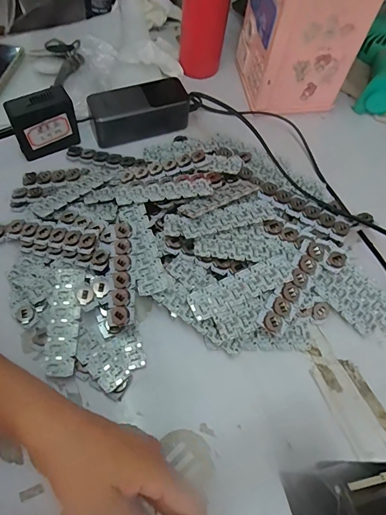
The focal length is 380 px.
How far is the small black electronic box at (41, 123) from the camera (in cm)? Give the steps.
Opposite edges: (14, 133), (74, 110)
Physical size ≈ 8.2 cm
Size in the image = √((74 − 14)² + (133 − 110)²) = 64 px
Depth = focal length × physical size / size in the image = 380 × 8.2 / 64 = 48.7 cm
